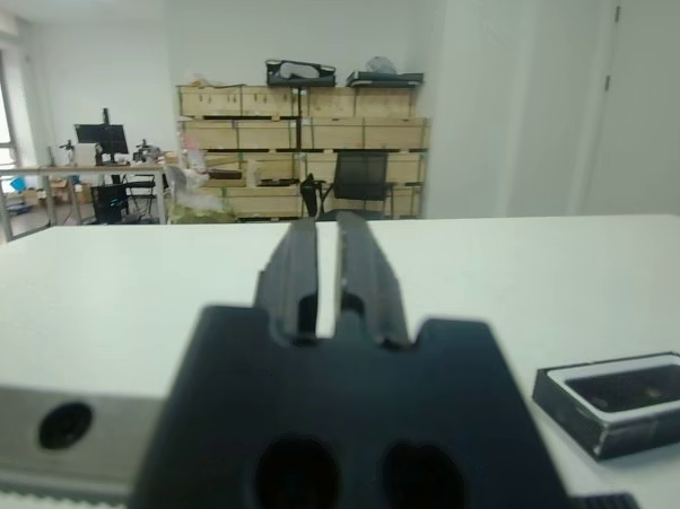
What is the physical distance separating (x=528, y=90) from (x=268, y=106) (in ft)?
6.64

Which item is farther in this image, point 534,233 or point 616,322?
point 534,233

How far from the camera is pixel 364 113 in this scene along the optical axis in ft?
9.19

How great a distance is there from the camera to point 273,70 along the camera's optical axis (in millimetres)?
2604

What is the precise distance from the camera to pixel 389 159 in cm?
284.9

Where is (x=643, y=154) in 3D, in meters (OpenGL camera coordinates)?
(2.003, 0.665, -2.251)

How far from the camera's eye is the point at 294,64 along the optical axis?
261.0 centimetres

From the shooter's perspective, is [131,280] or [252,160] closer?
[131,280]

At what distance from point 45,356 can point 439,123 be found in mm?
2880

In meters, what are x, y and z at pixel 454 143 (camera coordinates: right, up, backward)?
(0.926, 0.898, -2.739)

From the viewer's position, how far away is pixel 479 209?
2876 mm

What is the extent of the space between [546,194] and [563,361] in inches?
119.18

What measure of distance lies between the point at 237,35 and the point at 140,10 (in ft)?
3.94

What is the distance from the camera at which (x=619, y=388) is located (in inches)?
7.58

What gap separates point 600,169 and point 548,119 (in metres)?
0.55

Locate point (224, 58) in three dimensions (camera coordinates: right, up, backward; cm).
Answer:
(-102.3, 174.0, -288.0)

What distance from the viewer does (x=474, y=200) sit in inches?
112.51

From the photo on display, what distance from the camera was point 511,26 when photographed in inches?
97.97

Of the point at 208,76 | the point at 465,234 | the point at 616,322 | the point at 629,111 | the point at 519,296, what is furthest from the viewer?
the point at 208,76

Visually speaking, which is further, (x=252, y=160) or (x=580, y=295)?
(x=252, y=160)

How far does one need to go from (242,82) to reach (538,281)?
3.04m

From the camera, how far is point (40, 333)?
0.29 meters

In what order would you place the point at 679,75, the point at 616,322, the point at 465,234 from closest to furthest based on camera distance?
the point at 616,322 < the point at 465,234 < the point at 679,75
